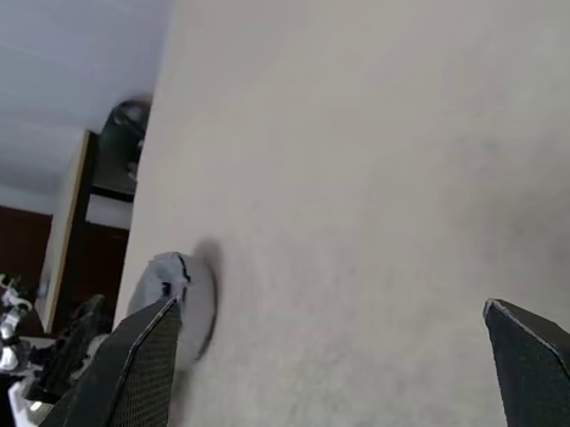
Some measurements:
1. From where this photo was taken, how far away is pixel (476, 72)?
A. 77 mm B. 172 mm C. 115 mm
B
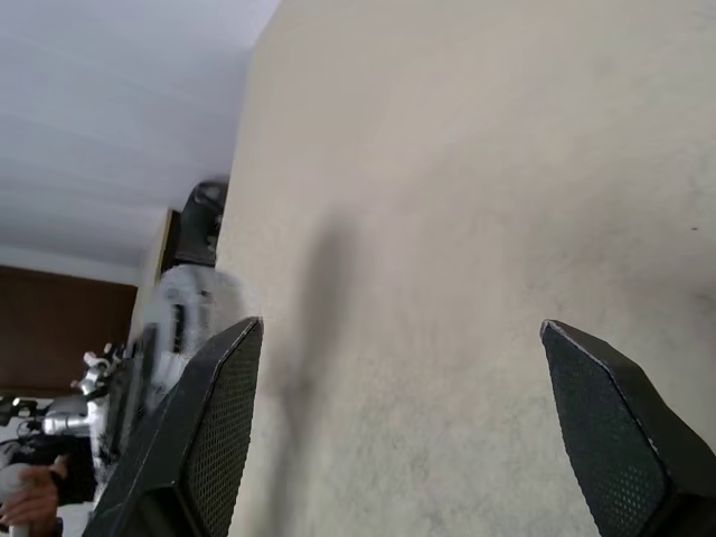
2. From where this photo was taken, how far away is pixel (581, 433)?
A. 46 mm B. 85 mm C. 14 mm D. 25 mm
B
